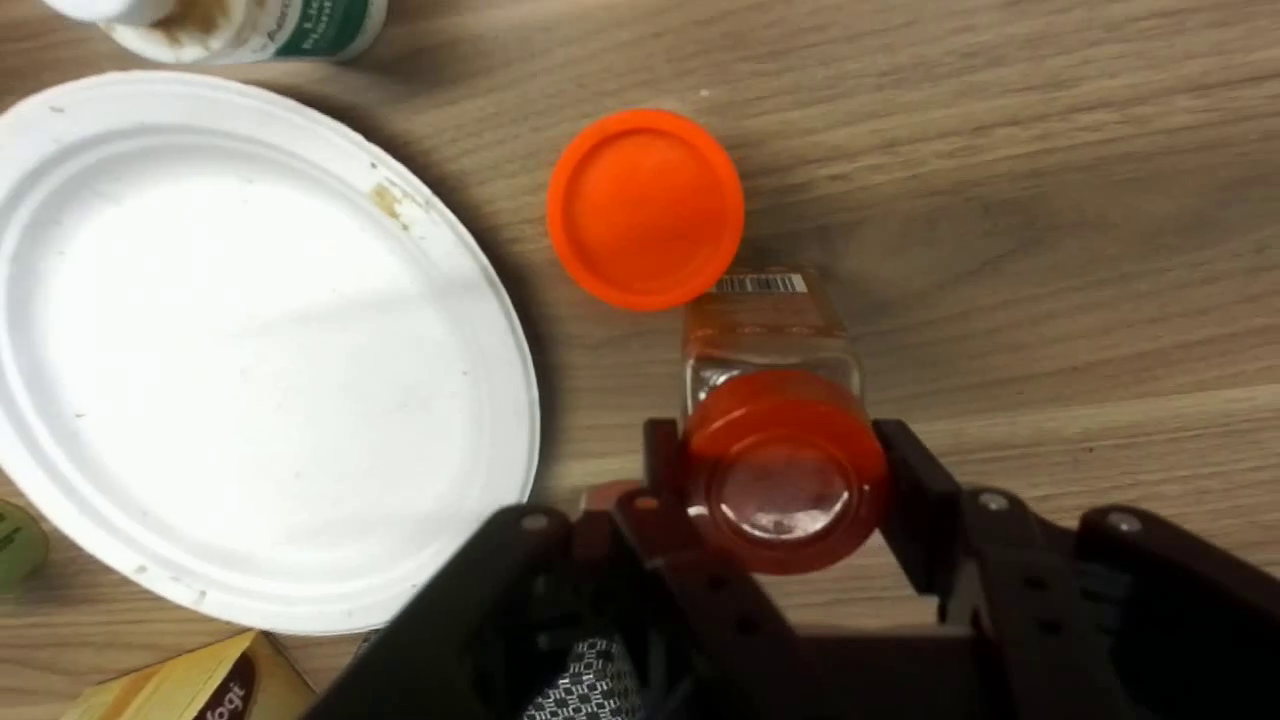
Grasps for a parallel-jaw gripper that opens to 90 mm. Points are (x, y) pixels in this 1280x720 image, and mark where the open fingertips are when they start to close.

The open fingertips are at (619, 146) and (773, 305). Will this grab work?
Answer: No

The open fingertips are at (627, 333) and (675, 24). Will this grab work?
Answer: Yes

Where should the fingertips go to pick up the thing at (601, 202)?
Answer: [[533, 143], [767, 241]]

